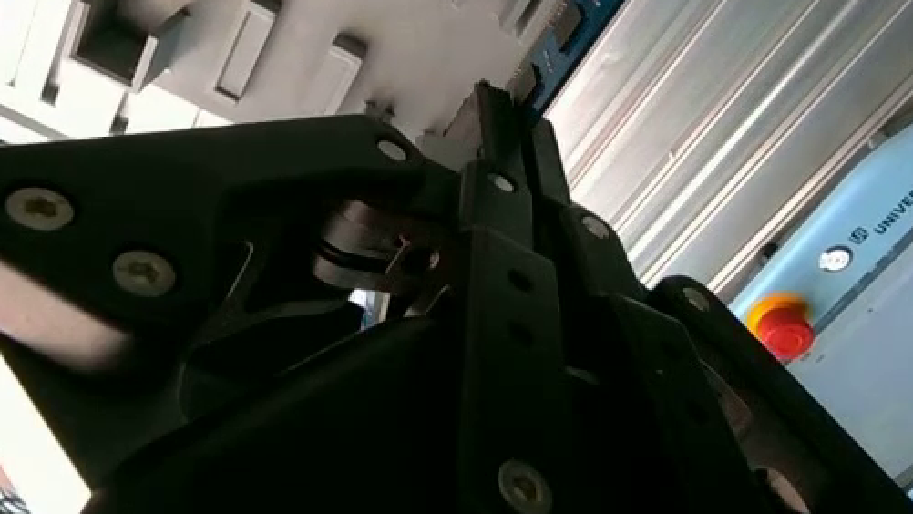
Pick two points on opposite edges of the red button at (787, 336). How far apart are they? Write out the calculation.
Real span ~ 2.9 cm
Endpoints: (774, 310), (797, 356)
Apparent span = sqrt((797 - 774)**2 + (356 - 310)**2) = 51 px
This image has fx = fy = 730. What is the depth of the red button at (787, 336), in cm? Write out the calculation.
Distance = focal length * real span / apparent span = 730 * 2.9 / 51 = 41.5 cm
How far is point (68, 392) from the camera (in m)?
0.070
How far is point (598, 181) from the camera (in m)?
0.414
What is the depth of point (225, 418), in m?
0.068
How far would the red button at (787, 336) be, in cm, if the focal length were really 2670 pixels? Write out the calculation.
Distance = focal length * real span / apparent span = 2670 * 2.9 / 51 = 151.8 cm
